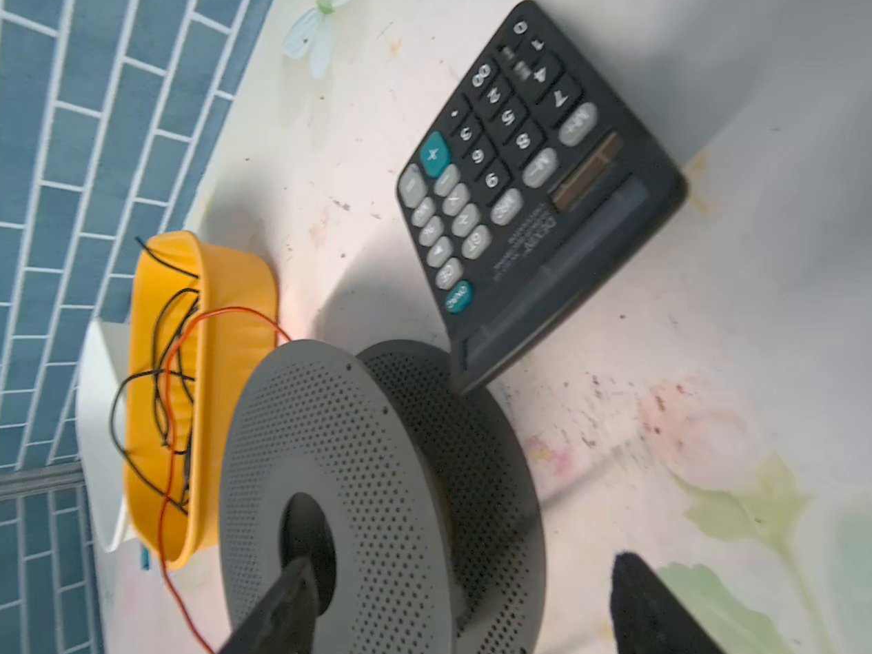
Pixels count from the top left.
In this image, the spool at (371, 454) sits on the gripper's left.
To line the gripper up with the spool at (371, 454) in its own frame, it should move 3.5 centimetres left and 5.2 centimetres down.
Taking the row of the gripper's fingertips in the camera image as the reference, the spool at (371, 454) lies above it.
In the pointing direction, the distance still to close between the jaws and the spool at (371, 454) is 9.1 centimetres.
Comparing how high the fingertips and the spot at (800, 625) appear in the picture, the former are higher.
